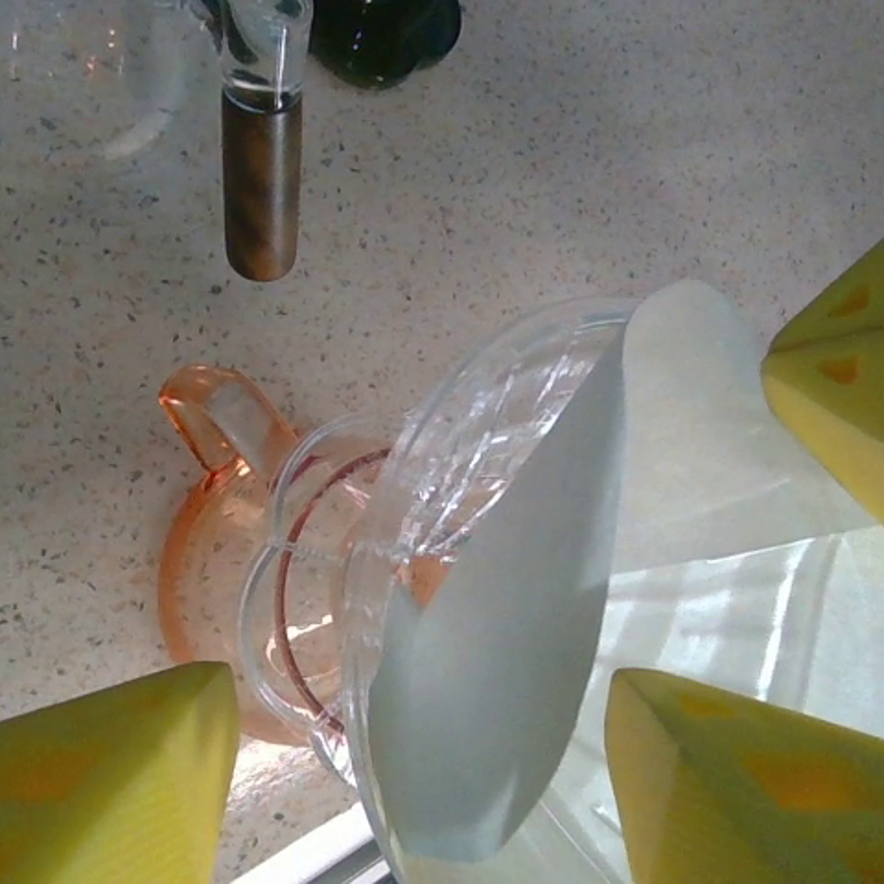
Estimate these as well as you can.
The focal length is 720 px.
If the robot finishes with the white paper coffee filter @ (503, 628) and moves on to the handle @ (218, 415), is its sideways motion in the image to the left or right?

Left

Suppose the photo is turned upside down. Does the handle @ (218, 415) end up nearer the bottom than the white paper coffee filter @ (503, 628)?

Yes

Would choosing the handle @ (218, 415) be an error if the request was for whichever of the handle @ (218, 415) and the white paper coffee filter @ (503, 628) is further right in the image?

Yes

With +z pointing forward from the camera, does the white paper coffee filter @ (503, 628) have the lesser z coordinate compared with the handle @ (218, 415)?

Yes

Viewing this photo on a small screen that starts at the top and scrolls down, which of the white paper coffee filter @ (503, 628) or the handle @ (218, 415) comes into view last?

The white paper coffee filter

